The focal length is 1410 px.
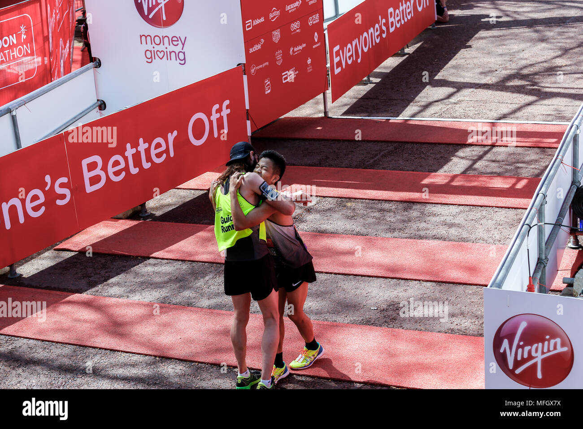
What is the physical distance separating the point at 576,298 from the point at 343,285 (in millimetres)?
6903

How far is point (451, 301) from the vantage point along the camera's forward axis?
48.0 feet

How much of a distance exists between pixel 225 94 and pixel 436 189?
12.2 feet

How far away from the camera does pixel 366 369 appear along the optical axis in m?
12.5

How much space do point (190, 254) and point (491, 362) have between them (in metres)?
8.48

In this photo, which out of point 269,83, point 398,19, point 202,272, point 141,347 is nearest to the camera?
point 141,347

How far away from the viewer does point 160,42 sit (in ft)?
79.2

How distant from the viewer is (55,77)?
27.8 metres

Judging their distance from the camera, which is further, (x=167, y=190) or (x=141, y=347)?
(x=167, y=190)

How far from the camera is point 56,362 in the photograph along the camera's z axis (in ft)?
44.1

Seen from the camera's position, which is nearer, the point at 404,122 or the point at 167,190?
the point at 167,190

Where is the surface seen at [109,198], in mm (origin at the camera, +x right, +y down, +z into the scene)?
(-2394, -215, 18500)

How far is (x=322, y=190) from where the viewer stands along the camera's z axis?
69.1 ft

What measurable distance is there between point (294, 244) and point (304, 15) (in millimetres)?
14735

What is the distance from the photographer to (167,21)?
23719 mm

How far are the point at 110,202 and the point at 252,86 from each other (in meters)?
5.62

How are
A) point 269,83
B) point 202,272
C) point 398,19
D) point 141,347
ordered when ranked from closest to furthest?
point 141,347 < point 202,272 < point 269,83 < point 398,19

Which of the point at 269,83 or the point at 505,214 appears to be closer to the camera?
the point at 505,214

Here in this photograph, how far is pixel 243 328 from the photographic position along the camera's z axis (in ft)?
37.4

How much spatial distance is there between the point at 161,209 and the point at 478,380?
381 inches

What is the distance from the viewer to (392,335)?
1357 cm

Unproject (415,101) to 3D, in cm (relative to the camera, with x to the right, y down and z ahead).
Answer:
(254, -233, 2886)

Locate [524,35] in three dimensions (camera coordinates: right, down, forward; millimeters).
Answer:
(6078, -4665, 36594)
